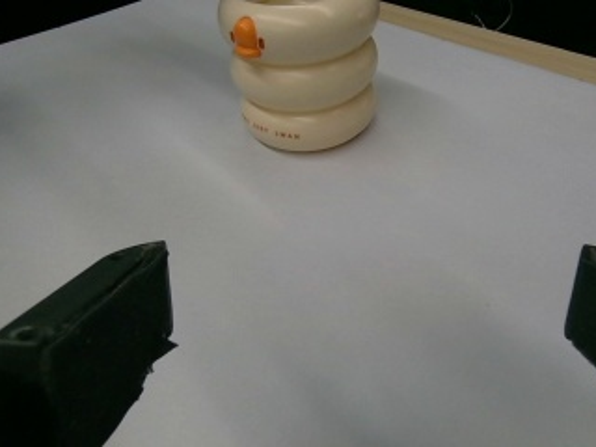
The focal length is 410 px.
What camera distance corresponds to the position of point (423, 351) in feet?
0.602

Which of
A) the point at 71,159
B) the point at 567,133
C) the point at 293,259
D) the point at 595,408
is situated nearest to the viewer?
the point at 595,408

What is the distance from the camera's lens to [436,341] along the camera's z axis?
186mm

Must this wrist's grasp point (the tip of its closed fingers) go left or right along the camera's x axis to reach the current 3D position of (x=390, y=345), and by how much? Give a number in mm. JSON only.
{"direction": "right", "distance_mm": 26}

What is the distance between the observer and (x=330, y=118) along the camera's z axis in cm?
27.0

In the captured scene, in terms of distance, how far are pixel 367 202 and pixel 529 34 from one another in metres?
1.614

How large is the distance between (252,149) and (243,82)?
5.3cm

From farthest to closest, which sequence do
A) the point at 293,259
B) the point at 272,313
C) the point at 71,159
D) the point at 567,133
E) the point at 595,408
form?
the point at 71,159 > the point at 567,133 > the point at 293,259 > the point at 272,313 > the point at 595,408

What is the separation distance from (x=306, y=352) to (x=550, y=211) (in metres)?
0.167

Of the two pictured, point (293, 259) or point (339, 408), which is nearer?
point (339, 408)

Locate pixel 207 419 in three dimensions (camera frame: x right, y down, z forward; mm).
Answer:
(-38, 84, 176)

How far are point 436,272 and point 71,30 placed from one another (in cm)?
53.1

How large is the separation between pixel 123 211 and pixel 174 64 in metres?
0.212

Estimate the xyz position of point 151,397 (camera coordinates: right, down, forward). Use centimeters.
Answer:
(-6.5, 7.8, 18.6)

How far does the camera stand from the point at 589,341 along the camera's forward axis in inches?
3.06

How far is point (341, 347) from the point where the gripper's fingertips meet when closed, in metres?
0.095

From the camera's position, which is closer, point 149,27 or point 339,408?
point 339,408

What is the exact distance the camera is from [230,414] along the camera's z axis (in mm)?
176

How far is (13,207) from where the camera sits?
0.292m

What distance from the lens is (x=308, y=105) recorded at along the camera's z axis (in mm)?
259

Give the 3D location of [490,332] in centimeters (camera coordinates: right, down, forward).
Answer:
(9.1, 5.2, 18.5)

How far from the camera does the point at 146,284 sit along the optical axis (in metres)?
0.075

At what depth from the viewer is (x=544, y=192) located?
0.242 metres

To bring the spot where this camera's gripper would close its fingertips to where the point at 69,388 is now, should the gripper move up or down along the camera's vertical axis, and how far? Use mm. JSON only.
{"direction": "down", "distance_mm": 17}

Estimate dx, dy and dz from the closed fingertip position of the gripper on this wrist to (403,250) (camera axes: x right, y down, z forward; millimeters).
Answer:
(42, 9, 113)

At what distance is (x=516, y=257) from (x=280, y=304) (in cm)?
13.0

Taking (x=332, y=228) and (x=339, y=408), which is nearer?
(x=339, y=408)
